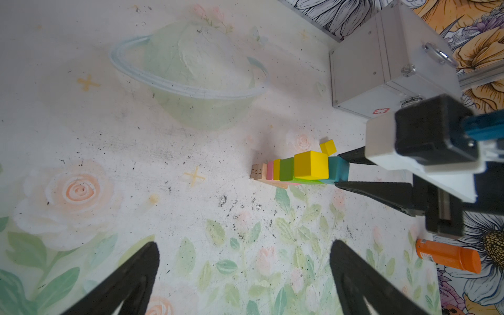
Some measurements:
1. how far in front of the tool tip is the teal cube at pixel (x=338, y=165), along the approach
(in centimeters) Leave out the unit.
12.9
2. Is the yellow cube at pixel (x=310, y=162) right of the gripper or left of it?
right
3. How far forward of the tool tip is the yellow cube at pixel (x=310, y=162), along the tool axis in centimeters? Leave out the unit.
12.2
4. I'm aiming for the teal cube at pixel (x=338, y=165): left or right from here?
right
